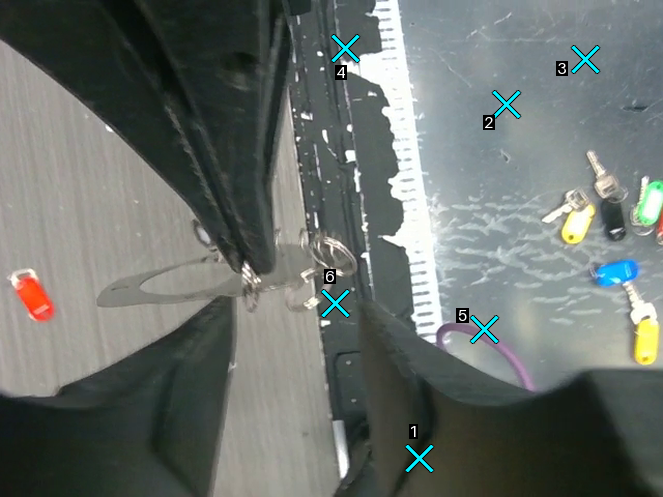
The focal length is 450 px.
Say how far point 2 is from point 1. Just about 19.4 in.
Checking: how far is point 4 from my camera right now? About 18.9 in.
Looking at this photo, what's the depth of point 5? Estimated at 19.1 in.
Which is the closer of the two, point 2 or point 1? Point 1 is nearer the lens.
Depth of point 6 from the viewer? 18.6 in from the camera.
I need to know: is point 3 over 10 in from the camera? Yes
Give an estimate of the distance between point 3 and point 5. I get 12.5 in.
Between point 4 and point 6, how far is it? Approximately 10.7 in.
